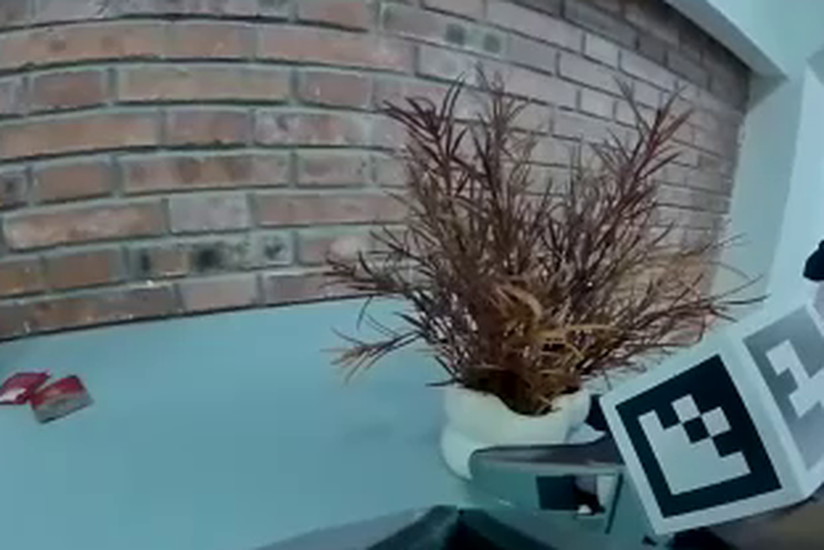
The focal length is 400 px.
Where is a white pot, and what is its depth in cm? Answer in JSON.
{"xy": [479, 421], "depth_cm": 25.5}
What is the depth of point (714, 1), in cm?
65.0
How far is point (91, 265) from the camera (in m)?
0.426
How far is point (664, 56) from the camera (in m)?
0.805
